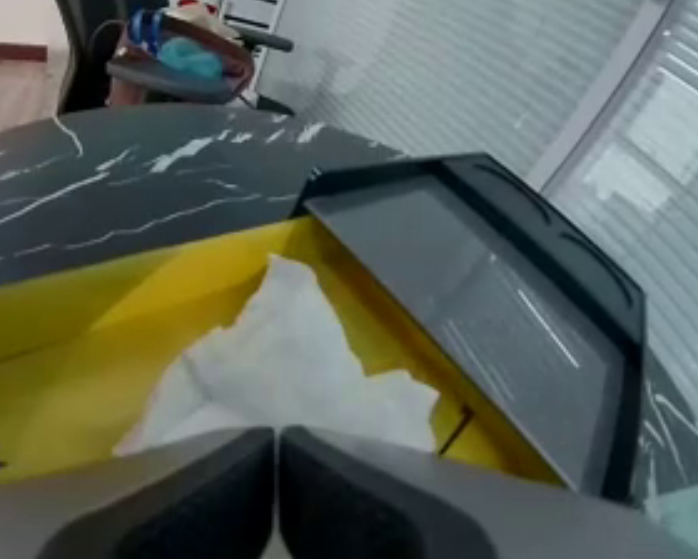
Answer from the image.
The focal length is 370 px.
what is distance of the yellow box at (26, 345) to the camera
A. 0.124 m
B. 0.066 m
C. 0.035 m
A
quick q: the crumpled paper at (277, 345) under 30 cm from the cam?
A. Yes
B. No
A
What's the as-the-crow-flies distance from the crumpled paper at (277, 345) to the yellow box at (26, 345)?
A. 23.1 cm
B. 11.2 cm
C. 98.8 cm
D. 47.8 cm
B
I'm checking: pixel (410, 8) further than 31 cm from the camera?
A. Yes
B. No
A
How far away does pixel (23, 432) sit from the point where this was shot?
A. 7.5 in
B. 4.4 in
B
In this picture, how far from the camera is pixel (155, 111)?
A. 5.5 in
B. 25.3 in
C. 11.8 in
C
